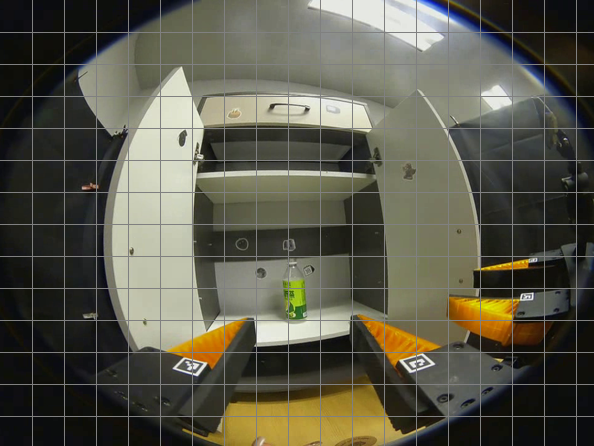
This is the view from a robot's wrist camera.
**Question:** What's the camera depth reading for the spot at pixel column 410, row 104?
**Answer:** Approx. 12.3 inches.

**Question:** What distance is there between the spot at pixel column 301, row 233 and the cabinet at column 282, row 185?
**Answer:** Approx. 9.0 inches.

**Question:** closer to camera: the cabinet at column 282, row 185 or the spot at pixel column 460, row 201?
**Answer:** The spot at pixel column 460, row 201.

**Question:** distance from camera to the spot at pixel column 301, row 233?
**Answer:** Approx. 27.7 inches.

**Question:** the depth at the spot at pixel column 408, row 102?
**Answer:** Approx. 12.5 inches.

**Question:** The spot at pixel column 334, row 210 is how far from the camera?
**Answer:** Approx. 28.9 inches.

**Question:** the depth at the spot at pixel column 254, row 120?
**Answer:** Approx. 18.6 inches.

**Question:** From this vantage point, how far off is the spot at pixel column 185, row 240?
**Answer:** Approx. 14.5 inches.

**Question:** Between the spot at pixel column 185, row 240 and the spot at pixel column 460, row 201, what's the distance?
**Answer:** Approx. 20.4 inches.

